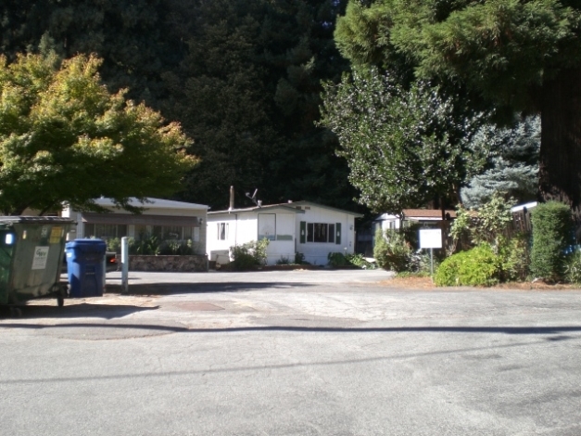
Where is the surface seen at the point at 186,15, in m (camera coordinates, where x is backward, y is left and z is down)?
(-46.25, 6.85, -13.36)

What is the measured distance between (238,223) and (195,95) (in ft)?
34.5

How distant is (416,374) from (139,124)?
1168cm

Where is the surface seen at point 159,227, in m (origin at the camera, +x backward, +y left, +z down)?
(-33.62, 6.27, 0.47)

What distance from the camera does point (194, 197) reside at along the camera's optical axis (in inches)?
1731

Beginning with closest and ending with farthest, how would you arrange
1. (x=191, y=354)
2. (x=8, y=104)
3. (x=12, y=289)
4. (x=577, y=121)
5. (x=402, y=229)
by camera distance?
(x=191, y=354)
(x=12, y=289)
(x=8, y=104)
(x=577, y=121)
(x=402, y=229)

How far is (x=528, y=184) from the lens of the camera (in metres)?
31.8

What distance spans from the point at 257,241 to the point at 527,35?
19.2m

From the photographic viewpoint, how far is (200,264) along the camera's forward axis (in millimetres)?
32094

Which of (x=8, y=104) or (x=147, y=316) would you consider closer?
(x=147, y=316)

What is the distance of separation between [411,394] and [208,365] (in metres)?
2.56

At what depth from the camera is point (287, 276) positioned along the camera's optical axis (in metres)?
25.4

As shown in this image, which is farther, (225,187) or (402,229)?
(225,187)

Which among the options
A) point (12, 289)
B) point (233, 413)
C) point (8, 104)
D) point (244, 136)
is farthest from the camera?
point (244, 136)

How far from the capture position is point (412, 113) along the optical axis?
20.8 meters

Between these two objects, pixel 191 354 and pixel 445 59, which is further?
pixel 445 59

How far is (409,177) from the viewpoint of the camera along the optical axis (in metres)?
20.8

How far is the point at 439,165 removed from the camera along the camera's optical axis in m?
20.3

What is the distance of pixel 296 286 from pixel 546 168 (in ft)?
25.9

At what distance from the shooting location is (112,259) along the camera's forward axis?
23938mm

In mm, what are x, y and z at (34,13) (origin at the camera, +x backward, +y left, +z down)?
(-39594, 14449, -11544)

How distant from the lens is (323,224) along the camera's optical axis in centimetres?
3778

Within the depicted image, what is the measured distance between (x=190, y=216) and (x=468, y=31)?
1922 centimetres
